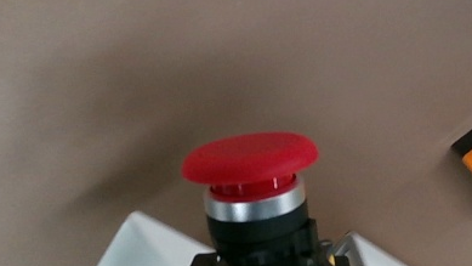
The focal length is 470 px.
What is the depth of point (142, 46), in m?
0.44
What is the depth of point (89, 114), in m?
0.45
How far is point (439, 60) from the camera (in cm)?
45.9
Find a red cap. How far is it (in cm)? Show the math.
Position in the image: (249, 167)
Edges: (182, 166), (306, 166)
Size in pixels = 306 - 182 = 124 px
Physical size: about 3.5 cm
Distance from the camera = focal length * physical size / size in pixels = 470 * 3.5 / 124 = 13.3 cm
